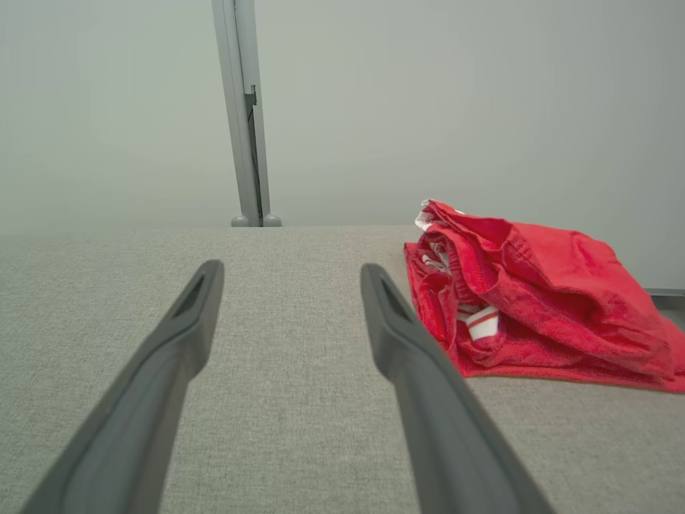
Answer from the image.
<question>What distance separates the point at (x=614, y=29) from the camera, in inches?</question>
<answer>It's roughly 22.9 inches from the lens.</answer>
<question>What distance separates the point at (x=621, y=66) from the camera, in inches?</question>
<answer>It's roughly 24.1 inches from the lens.</answer>
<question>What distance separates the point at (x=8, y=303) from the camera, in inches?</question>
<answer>It's roughly 11.5 inches from the lens.</answer>
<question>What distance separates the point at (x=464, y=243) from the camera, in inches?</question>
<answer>It's roughly 10.8 inches from the lens.</answer>
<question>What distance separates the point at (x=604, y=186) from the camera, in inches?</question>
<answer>It's roughly 28.8 inches from the lens.</answer>
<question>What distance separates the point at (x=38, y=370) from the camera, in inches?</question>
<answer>It's roughly 9.1 inches from the lens.</answer>
